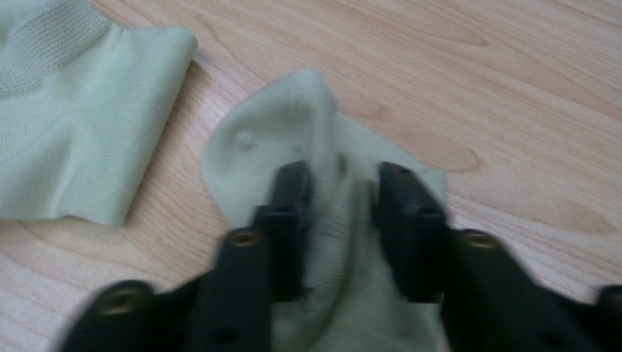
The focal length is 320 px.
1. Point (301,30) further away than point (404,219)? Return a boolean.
true
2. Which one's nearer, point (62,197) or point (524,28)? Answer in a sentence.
Between point (62,197) and point (524,28), the one more in the foreground is point (62,197).
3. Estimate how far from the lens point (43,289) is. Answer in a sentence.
Along the camera's viewing axis, point (43,289) is 99 mm out.
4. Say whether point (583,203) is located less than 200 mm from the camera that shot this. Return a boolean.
true
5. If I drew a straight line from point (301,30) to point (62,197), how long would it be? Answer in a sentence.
Between point (301,30) and point (62,197), the distance is 117 mm.
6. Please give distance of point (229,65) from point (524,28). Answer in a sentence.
The actual distance between point (229,65) and point (524,28) is close to 145 mm.
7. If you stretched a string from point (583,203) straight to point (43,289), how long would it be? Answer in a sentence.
A string stretched from point (583,203) to point (43,289) would measure 190 mm.
